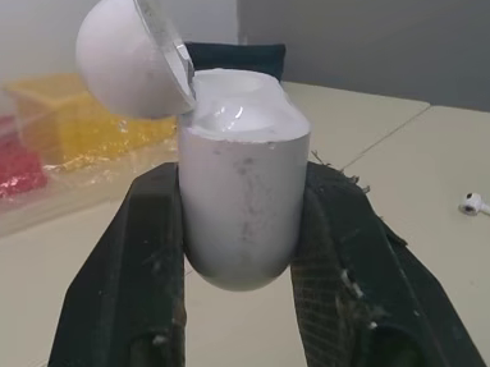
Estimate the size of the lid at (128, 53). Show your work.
Real size: about 1.9 cm
Endpoints: (100, 3), (165, 117)
Apparent size = sqrt((165 - 100)^2 + (117 - 3)^2) = 131 px
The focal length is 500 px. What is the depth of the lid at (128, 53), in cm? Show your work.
Distance = focal length * real size / apparent size = 500 * 1.9 / 131 = 7.3 cm
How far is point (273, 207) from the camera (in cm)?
7.5
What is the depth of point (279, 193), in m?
0.07
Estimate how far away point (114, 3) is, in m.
0.07
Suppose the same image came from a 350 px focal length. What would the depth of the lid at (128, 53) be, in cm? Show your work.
Distance = focal length * real size / apparent size = 350 * 1.9 / 131 = 5.1 cm
